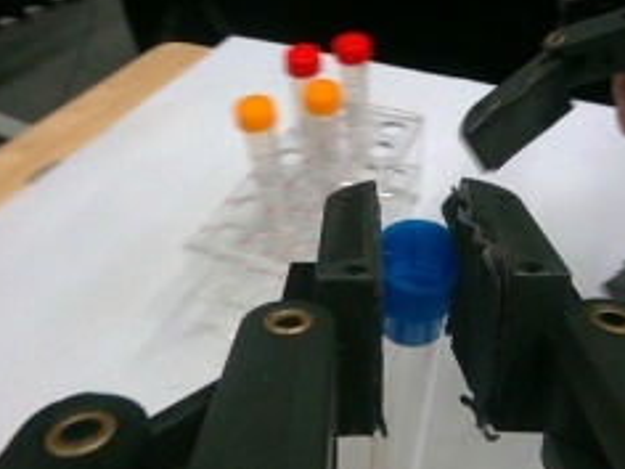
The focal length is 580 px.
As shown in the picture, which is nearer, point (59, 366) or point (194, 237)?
point (194, 237)

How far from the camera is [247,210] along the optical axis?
0.321m

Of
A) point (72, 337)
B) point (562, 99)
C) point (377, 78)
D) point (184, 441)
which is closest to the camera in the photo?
point (184, 441)

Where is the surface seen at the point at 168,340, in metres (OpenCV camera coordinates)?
(-0.084, 0.062, 0.348)

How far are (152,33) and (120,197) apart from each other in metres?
1.232

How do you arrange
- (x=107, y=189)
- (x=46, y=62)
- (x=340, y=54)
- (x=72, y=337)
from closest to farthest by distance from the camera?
(x=340, y=54)
(x=72, y=337)
(x=107, y=189)
(x=46, y=62)

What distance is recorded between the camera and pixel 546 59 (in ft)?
0.626

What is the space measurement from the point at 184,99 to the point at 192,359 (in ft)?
0.970

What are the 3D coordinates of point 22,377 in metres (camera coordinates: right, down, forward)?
(-0.161, 0.080, 0.339)

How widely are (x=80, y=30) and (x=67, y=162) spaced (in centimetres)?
192.5

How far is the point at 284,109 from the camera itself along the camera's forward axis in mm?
519

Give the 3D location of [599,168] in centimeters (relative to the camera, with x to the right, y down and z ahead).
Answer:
(22.1, -5.1, 42.3)

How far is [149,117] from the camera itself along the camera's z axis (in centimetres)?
53.2

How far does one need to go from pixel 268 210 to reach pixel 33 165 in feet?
1.002

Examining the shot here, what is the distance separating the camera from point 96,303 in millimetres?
374

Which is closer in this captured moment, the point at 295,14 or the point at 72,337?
the point at 72,337

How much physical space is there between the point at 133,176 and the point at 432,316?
0.412m

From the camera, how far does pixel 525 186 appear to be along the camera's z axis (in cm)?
41.4

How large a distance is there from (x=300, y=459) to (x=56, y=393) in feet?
1.052

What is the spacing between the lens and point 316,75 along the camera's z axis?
32.6 cm

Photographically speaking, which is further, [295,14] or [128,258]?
[295,14]

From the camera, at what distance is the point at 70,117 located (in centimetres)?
57.8

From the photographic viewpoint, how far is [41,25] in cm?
223.5
